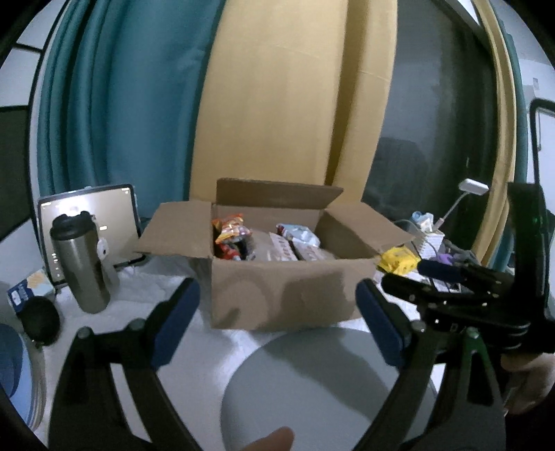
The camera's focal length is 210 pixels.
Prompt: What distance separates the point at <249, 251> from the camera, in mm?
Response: 369 mm

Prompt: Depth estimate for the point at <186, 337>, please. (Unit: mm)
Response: 262 mm

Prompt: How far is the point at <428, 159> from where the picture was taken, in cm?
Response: 71.0 cm

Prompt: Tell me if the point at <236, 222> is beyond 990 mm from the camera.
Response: no

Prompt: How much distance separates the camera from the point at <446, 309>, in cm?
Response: 8.7 cm

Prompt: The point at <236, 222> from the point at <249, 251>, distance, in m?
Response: 0.069 m

